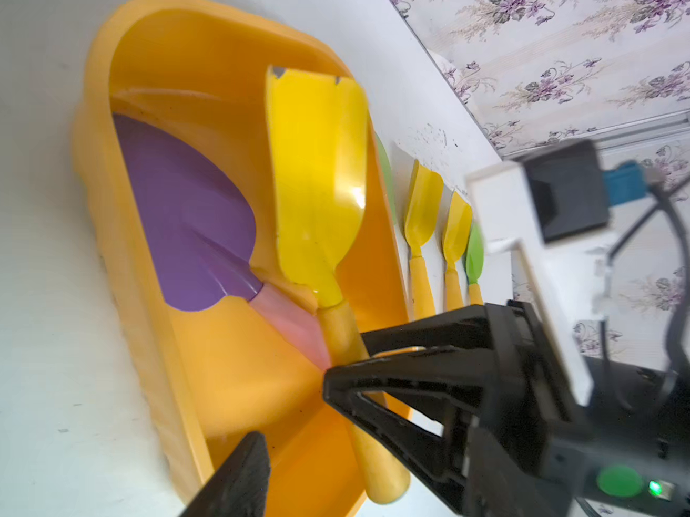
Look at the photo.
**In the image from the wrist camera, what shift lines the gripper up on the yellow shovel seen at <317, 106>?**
0.9 inches to the left and 2.8 inches up in the tool frame.

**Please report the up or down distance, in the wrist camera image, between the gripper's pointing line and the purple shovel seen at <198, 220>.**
Should be 0.5 inches up.

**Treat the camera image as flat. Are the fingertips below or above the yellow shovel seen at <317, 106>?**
The fingertips appear below the yellow shovel seen at <317, 106> in the camera image.

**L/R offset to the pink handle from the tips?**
From here, 2.1 inches to the left.

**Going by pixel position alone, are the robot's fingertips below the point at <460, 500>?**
No.

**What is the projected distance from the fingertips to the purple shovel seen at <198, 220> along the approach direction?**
Around 4.6 inches to go.

